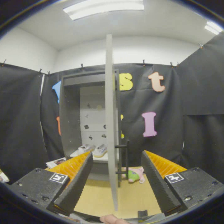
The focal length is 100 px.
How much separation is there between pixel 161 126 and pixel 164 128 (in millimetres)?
55

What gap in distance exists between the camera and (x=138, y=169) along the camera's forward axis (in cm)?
70.2

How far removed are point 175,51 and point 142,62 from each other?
808 millimetres

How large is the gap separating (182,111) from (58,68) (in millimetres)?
2109

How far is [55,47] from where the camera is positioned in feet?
4.738

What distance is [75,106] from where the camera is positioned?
78.7 centimetres

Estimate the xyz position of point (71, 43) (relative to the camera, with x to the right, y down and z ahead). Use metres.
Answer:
(-0.904, -1.705, 1.525)

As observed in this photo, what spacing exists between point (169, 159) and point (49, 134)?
1593mm

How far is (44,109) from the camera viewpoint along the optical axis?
43.59 inches

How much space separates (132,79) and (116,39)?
3.633 ft

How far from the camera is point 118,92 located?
1.839 feet

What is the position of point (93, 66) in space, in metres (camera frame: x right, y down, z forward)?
(-0.246, -0.686, 1.165)

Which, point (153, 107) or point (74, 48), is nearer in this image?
point (153, 107)

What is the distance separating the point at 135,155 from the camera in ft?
3.454

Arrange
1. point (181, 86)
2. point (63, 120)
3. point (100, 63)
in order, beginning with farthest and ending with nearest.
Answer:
1. point (100, 63)
2. point (181, 86)
3. point (63, 120)

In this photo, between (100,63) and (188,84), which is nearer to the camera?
(188,84)

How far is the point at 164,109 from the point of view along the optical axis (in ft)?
3.376

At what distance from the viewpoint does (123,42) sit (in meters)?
1.302

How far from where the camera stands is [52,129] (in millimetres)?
1096

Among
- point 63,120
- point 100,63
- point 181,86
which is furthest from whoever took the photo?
point 100,63

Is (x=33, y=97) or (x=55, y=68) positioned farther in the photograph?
(x=55, y=68)

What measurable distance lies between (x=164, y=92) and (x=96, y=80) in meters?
0.842

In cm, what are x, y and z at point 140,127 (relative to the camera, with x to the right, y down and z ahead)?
(30.9, 19.8, 106.3)
